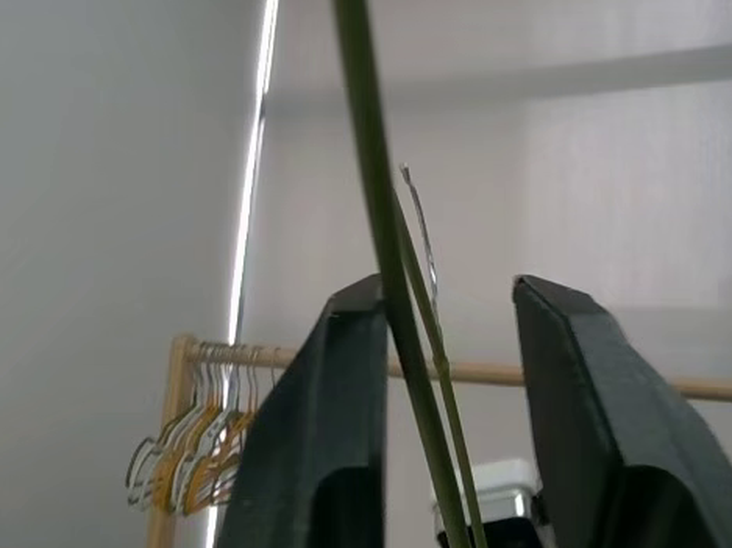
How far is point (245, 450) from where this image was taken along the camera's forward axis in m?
0.07

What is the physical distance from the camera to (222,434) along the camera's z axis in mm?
824

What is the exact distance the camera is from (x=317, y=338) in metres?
0.08

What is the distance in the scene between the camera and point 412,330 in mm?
96

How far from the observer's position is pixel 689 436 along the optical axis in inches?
2.52

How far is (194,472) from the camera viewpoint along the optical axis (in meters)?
0.74

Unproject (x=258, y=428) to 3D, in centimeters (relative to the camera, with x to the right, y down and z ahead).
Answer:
(-1.2, 1.8, 7.2)

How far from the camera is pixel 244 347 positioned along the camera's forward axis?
33.49 inches

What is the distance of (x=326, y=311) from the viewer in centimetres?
8.3

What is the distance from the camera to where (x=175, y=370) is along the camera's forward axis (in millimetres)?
851
